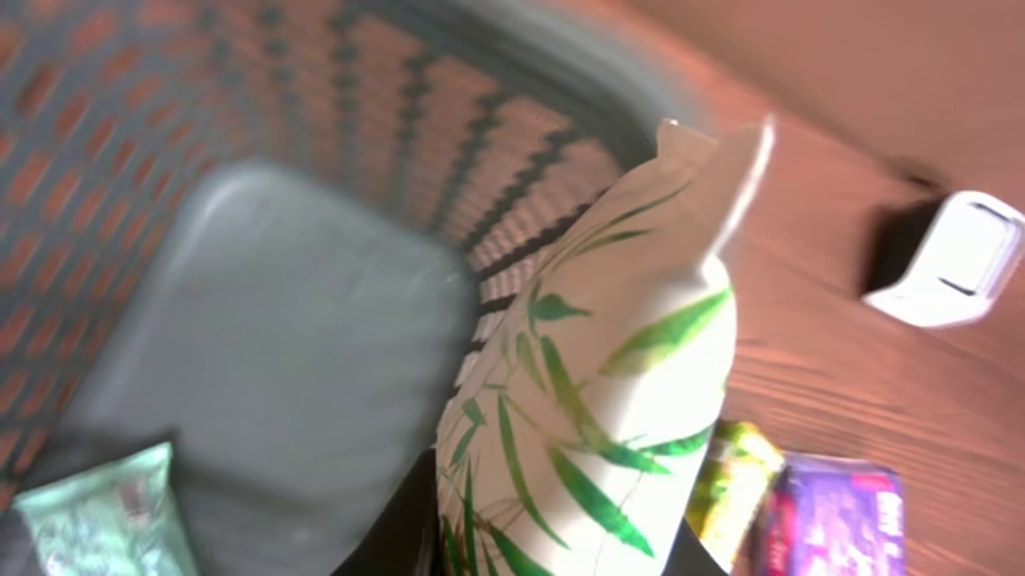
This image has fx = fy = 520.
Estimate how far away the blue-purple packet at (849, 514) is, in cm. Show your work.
True size ~ 12.7 cm
Opposite edges: (763, 514), (902, 514)
Size in the image = 902 - 763 = 139 px
Depth = focal length * true size / size in the image = 520 * 12.7 / 139 = 47.5 cm
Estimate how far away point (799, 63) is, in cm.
51.5
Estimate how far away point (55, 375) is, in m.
0.315
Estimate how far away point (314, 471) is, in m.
0.379
